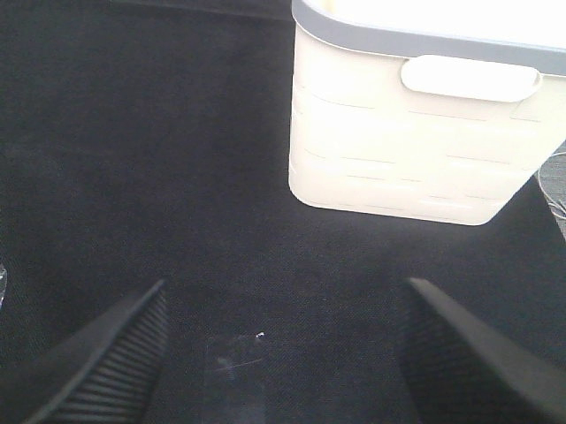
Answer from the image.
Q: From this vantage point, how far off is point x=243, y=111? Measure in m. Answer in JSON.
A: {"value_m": 0.546}
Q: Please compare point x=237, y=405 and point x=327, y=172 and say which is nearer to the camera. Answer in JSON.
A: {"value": "point x=237, y=405"}
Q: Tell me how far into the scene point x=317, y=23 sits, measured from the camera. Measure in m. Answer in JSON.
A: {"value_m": 0.303}
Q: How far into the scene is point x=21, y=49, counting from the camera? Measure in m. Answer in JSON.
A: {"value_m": 0.587}
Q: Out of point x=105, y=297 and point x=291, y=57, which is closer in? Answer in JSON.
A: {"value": "point x=105, y=297"}
